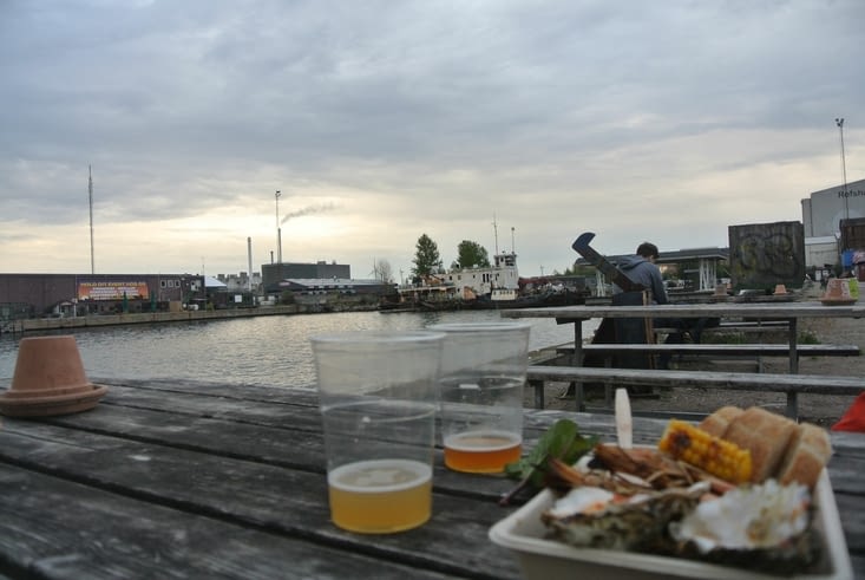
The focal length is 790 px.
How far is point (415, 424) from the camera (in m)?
0.744
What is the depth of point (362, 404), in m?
0.737
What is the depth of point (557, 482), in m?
0.619
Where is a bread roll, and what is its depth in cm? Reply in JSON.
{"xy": [761, 440], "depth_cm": 61.1}
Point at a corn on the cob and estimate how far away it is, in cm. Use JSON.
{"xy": [706, 451], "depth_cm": 61.9}
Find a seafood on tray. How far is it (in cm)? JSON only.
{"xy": [700, 491], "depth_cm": 54.7}
